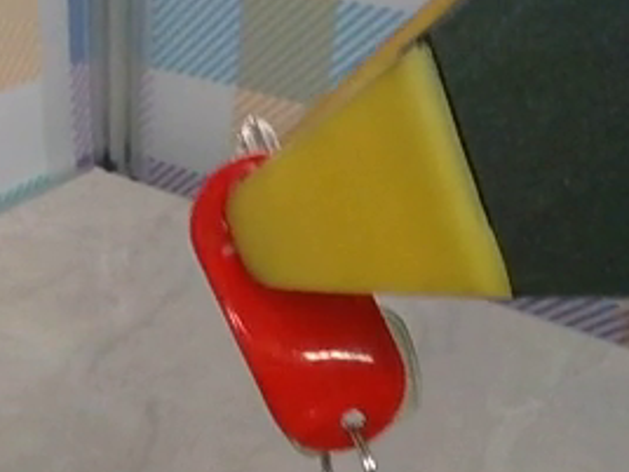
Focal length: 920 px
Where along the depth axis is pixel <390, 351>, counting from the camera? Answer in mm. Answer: About 144 mm.
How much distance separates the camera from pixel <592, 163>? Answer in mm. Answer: About 125 mm from the camera.
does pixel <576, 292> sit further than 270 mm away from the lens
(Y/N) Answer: N
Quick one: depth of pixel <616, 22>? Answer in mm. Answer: About 125 mm.
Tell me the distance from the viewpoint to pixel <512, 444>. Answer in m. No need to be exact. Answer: About 0.53 m.
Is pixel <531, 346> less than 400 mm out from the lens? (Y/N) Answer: N
